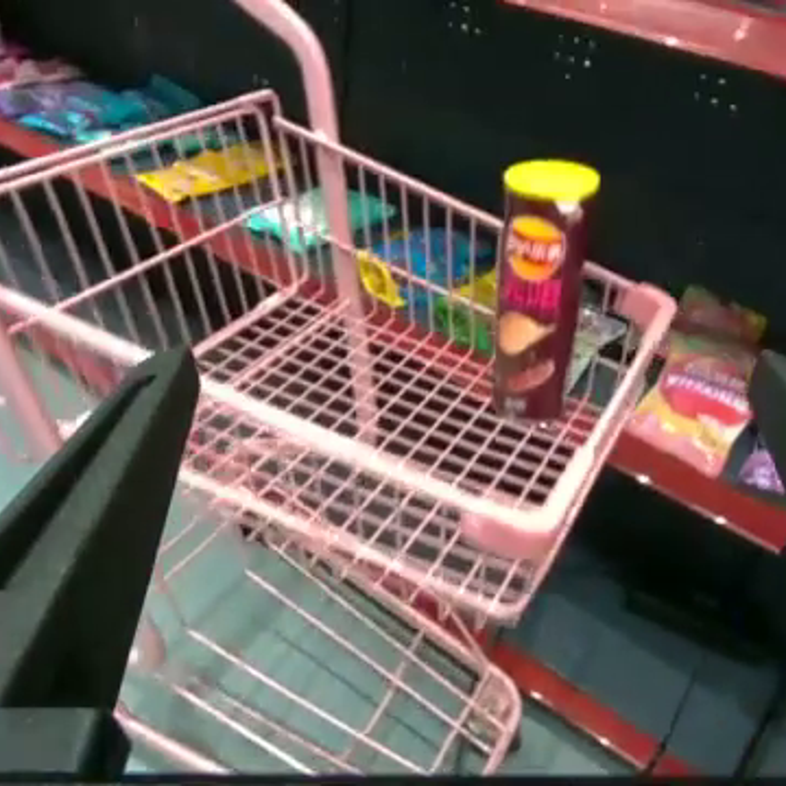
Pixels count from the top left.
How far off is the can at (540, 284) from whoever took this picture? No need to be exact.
54 centimetres
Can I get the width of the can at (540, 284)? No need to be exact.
6 centimetres
